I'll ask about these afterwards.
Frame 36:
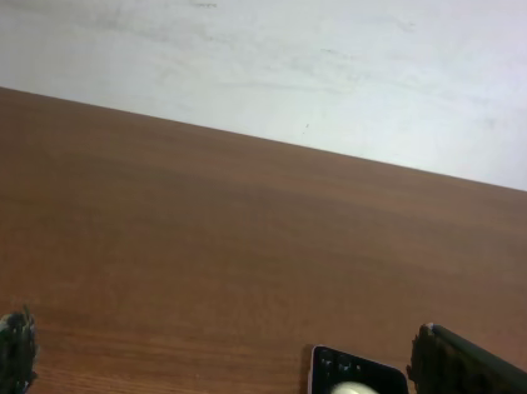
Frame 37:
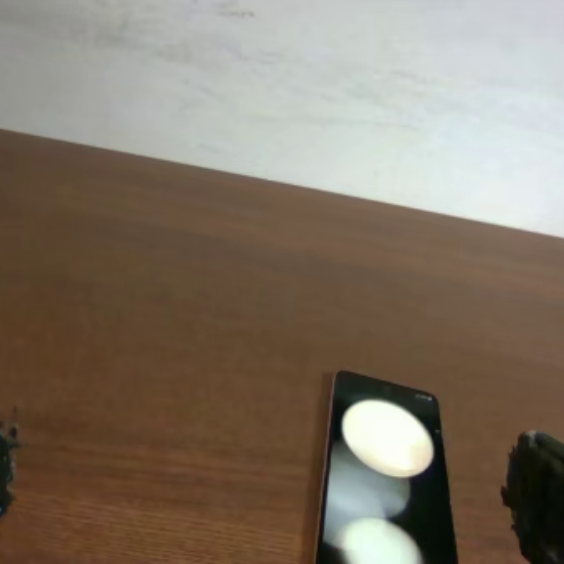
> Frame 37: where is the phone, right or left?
Right.
